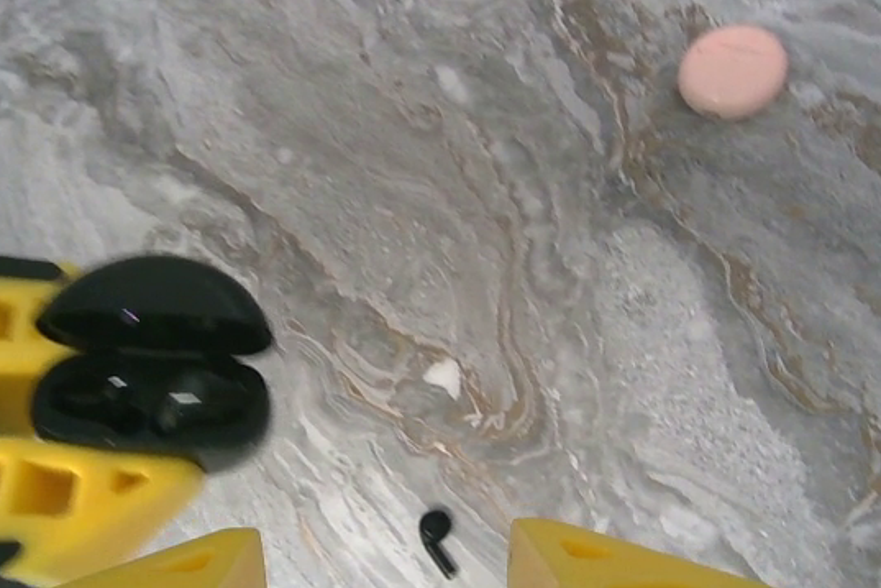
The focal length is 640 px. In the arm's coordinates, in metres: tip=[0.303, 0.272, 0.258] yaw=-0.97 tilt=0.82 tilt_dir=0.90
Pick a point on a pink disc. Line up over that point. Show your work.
Pink disc: pixel (734, 66)
Where the gripper would land: (532, 537)
Gap right in the picture ~ 0.122 m
Gap up in the picture ~ 0.221 m
Picture right, in the arm's axes = (cos(yaw), sin(yaw)) = (cos(-0.97), sin(-0.97)) = (0.565, -0.825)
Picture up, in the arm's axes = (-sin(yaw), cos(yaw)) = (0.825, 0.565)
Move = gap right * picture right + gap up * picture up = 0.122 * (0.565, -0.825) + 0.221 * (0.825, 0.565) = (0.251, 0.024) m
New position = tip + move = (0.303, 0.272) + (0.251, 0.024) = (0.554, 0.296) m
Distance to move = sqrt(0.251**2 + 0.024**2) = 0.252 m
Lined up before the move (within 0.02 m)? 0.252 >= 0.02, so no
